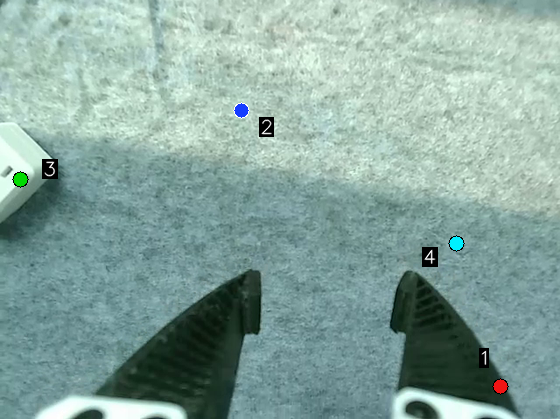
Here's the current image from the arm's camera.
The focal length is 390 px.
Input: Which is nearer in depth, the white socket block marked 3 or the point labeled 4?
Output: the white socket block marked 3
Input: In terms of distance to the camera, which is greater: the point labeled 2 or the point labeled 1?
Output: the point labeled 2
